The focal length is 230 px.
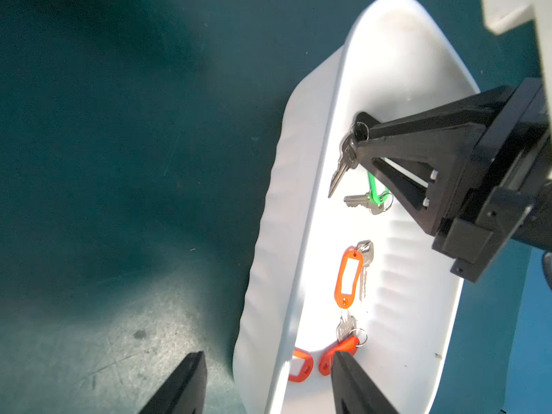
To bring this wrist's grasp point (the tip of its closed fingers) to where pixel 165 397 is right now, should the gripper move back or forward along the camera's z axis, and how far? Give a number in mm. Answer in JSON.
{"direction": "back", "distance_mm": 29}

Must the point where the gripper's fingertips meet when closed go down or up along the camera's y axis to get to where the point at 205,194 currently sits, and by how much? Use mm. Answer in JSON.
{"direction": "up", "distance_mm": 62}

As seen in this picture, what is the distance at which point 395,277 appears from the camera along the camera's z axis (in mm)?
206

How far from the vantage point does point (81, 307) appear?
0.106 metres

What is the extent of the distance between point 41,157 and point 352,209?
0.629ft

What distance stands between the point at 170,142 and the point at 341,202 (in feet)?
0.424

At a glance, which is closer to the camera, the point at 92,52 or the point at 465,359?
the point at 92,52

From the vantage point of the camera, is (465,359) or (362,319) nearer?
(362,319)

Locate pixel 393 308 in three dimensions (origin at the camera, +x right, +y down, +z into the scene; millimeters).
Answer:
(103, 84, 202)

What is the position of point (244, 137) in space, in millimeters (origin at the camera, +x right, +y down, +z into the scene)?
(-20, -39, 144)

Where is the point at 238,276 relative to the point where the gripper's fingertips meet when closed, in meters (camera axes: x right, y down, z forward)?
(-0.022, -0.013, 0.057)

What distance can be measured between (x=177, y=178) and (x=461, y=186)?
0.140 meters

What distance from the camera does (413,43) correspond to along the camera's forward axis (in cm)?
11.7

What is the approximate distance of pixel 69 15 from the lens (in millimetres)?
99

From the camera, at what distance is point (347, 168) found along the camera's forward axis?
176mm

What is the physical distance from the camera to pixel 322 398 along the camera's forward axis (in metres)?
0.183

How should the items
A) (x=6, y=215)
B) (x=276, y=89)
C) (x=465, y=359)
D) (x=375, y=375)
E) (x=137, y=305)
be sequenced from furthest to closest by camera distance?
(x=465, y=359), (x=375, y=375), (x=276, y=89), (x=137, y=305), (x=6, y=215)

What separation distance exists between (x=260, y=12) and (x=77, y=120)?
0.374 feet

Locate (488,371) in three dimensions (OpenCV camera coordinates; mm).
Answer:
(417, 302, 449)

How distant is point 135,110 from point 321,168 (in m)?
0.095

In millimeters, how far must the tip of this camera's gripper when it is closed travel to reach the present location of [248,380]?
36

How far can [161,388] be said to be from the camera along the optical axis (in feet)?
0.223

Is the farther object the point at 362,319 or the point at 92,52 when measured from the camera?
the point at 362,319

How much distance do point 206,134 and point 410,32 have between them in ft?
0.354

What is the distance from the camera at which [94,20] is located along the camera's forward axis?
0.338ft

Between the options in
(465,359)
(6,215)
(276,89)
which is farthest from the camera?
(465,359)

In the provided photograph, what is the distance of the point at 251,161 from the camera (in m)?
0.147
